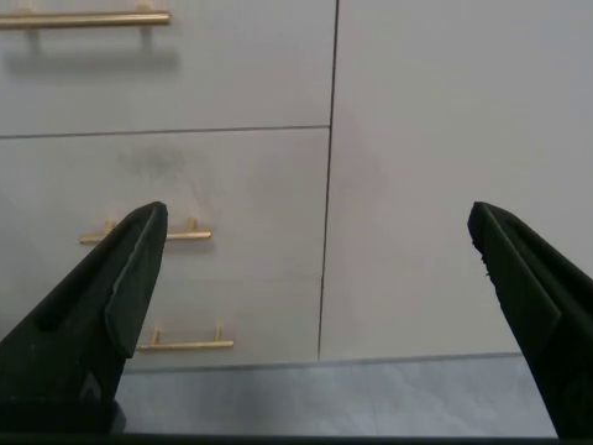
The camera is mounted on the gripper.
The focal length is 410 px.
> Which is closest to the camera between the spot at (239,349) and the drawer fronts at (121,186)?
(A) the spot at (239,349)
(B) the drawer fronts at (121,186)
B
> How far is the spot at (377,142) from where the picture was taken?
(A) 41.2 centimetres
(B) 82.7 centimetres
A
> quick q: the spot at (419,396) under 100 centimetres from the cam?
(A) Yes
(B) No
A
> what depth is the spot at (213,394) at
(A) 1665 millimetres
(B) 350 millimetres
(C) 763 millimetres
C
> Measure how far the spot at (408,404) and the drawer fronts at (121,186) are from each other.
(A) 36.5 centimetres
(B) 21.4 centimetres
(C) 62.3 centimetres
C
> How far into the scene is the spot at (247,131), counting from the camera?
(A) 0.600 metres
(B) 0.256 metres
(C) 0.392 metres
C
